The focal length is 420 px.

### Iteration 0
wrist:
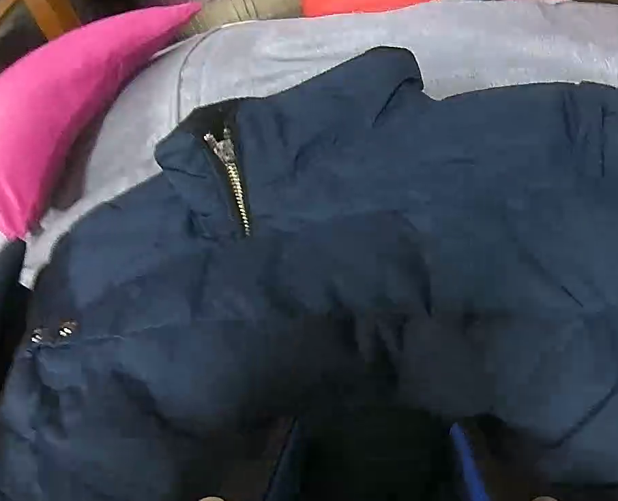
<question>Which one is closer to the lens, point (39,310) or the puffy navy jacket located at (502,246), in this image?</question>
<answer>the puffy navy jacket located at (502,246)</answer>
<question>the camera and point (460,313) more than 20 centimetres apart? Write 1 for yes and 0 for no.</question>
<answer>0</answer>
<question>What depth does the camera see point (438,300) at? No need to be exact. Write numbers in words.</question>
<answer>thirteen centimetres</answer>
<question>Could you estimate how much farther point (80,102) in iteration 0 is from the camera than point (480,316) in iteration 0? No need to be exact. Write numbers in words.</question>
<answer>thirty-two centimetres</answer>
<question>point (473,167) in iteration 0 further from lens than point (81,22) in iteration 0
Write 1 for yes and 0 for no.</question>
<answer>0</answer>

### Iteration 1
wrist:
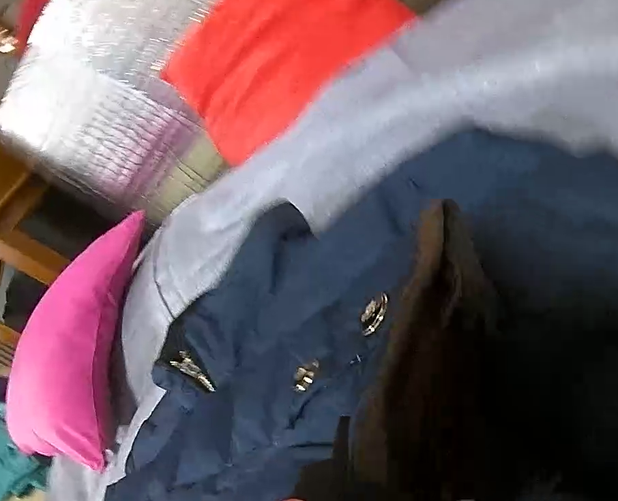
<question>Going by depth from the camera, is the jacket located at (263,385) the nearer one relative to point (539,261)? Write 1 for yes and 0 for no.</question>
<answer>0</answer>
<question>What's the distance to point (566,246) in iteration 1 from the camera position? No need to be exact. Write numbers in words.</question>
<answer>eleven centimetres</answer>
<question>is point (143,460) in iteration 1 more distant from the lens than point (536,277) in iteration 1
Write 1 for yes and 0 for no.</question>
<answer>1</answer>
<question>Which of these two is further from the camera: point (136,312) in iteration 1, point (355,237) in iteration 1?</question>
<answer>point (136,312) in iteration 1</answer>
